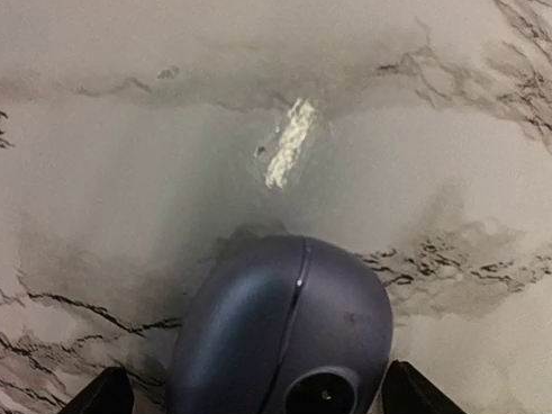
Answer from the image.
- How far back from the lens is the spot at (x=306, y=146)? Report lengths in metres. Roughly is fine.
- 0.10 m
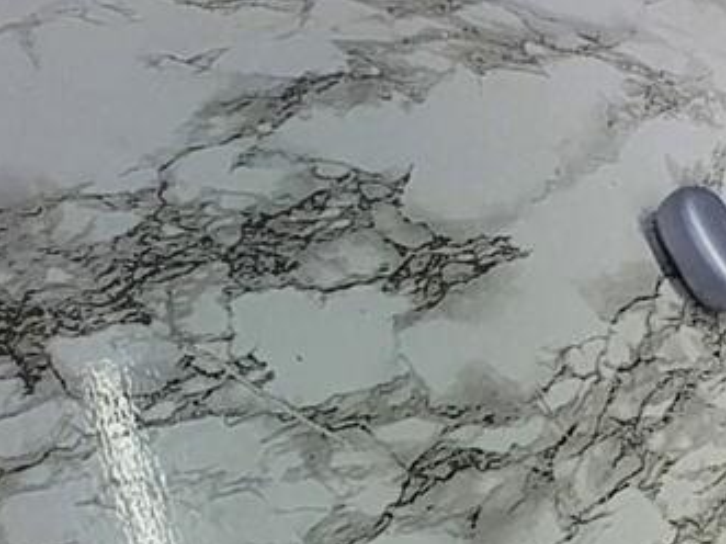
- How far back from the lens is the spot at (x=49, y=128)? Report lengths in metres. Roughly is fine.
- 0.24 m
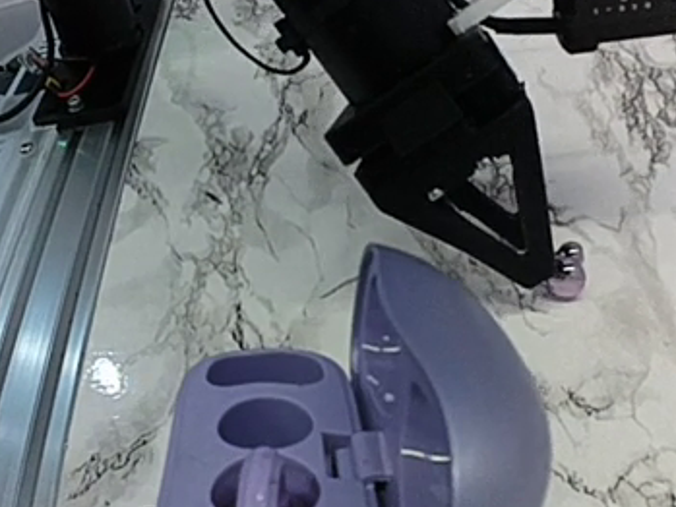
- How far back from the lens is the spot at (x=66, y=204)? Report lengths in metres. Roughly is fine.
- 0.37 m
